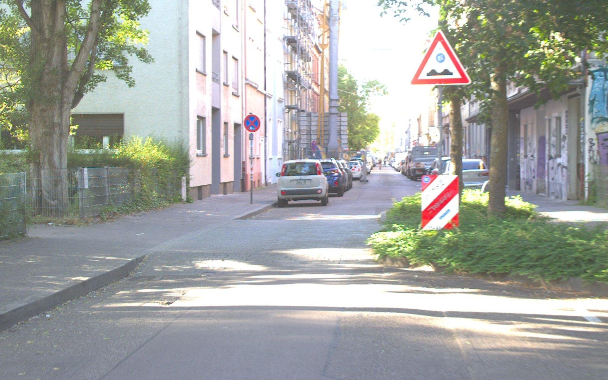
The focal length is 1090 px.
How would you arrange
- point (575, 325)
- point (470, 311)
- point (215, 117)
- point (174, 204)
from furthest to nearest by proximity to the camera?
1. point (215, 117)
2. point (174, 204)
3. point (470, 311)
4. point (575, 325)

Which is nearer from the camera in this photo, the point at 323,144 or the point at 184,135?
the point at 184,135

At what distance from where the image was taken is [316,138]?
6919 cm

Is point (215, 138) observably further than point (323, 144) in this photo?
No

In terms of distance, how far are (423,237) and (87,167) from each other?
13251mm

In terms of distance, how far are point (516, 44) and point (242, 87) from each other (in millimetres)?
30200

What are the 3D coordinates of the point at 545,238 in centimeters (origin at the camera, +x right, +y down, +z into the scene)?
(304, 65, 1355)

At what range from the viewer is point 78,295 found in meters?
12.5

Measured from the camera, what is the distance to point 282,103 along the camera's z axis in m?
59.2

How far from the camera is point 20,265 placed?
14.7 meters

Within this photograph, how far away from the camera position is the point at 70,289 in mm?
12393

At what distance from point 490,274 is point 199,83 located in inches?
857

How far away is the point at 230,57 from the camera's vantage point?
135 ft

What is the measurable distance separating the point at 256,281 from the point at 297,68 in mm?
55472

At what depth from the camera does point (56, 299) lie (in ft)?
38.3

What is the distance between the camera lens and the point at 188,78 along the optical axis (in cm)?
3418

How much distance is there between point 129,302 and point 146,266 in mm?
3499

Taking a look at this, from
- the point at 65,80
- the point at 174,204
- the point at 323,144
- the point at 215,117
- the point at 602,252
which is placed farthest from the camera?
the point at 323,144

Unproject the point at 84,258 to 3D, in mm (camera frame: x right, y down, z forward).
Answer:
(-3190, 1060, 15909)

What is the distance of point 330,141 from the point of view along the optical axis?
69052 millimetres

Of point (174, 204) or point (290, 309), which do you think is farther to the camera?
point (174, 204)

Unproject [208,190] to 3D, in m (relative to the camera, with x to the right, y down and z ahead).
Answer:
(-3.13, 0.15, 36.44)

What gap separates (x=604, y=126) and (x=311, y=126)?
127 feet
